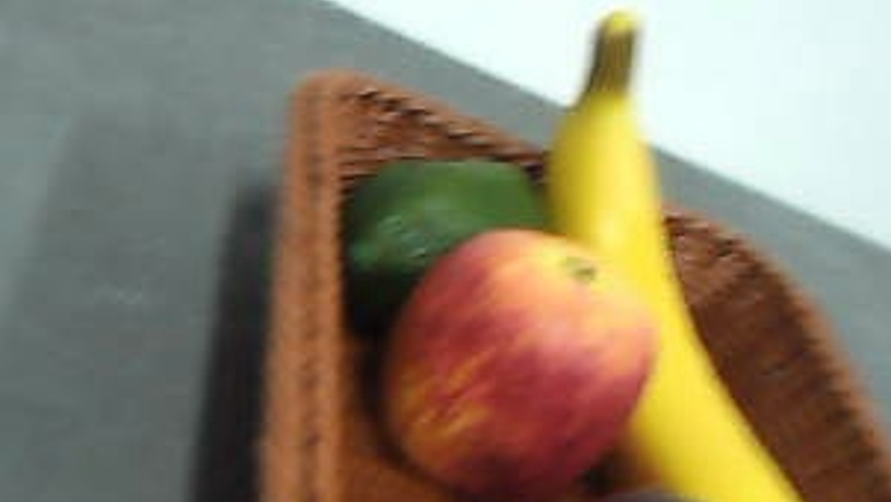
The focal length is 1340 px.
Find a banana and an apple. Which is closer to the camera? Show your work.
Banana: at (685, 444), depth: about 37.8 cm
Apple: at (523, 344), depth: about 33.7 cm
Comparison: 33.7 < 37.8
Answer: apple
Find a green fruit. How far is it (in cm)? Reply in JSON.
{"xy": [411, 211], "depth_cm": 39.8}
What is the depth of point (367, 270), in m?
0.396
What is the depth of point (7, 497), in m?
0.311
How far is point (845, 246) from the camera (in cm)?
76.8
